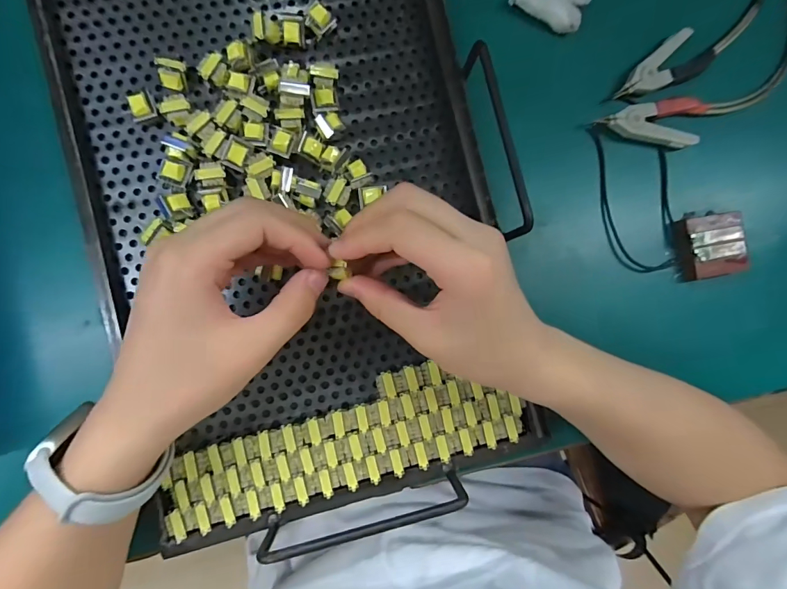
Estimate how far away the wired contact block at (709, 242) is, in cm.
32.6
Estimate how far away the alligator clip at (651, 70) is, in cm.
32.6
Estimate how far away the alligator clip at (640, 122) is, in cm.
32.2
